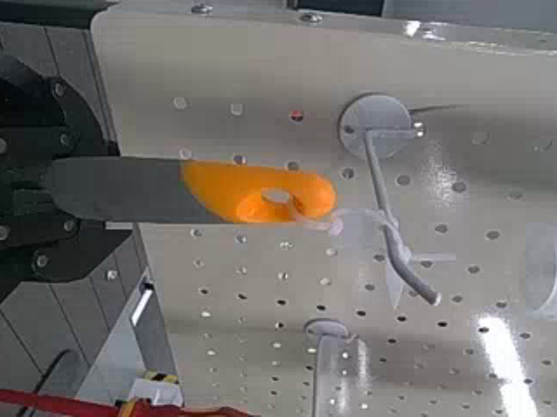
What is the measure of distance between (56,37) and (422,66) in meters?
0.555

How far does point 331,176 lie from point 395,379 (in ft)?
0.703

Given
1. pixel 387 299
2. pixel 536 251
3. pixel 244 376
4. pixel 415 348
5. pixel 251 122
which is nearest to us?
pixel 536 251

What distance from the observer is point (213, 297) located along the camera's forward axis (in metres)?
0.281

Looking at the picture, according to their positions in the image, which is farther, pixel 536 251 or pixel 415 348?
pixel 415 348

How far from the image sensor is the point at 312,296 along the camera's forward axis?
26.3cm

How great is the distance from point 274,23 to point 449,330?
0.769ft

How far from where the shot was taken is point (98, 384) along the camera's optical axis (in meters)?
2.333

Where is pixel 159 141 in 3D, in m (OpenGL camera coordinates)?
(-0.063, 0.036, -0.202)

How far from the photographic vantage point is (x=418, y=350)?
28.7 cm

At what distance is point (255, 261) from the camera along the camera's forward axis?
250 millimetres

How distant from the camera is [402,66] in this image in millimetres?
161

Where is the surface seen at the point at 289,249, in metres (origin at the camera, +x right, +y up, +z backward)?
(0.007, -0.026, -0.238)

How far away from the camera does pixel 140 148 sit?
20.7 centimetres

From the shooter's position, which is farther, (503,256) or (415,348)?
(415,348)

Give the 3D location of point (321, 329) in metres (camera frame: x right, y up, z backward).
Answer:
(0.032, -0.091, -0.283)

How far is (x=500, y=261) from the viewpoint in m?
0.220

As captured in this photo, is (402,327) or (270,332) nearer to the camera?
(402,327)

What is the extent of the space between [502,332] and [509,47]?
19.9 centimetres

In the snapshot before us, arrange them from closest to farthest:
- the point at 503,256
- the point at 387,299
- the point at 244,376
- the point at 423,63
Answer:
the point at 423,63, the point at 503,256, the point at 387,299, the point at 244,376

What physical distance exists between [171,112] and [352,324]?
0.193m

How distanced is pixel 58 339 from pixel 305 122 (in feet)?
2.077

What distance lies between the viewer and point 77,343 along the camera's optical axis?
678mm
